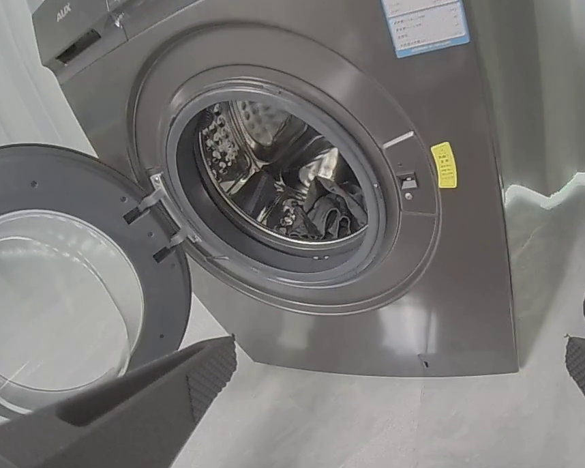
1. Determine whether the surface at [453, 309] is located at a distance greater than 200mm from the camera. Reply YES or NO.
YES.
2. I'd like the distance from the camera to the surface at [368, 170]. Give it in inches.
Roughly 15.3in from the viewpoint.
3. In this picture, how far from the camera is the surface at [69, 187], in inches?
Maybe 19.2in.
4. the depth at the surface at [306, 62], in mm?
Roughly 334mm from the viewpoint.
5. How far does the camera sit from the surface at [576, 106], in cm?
Looks like 68.0cm.
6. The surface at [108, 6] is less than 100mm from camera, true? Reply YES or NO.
NO.
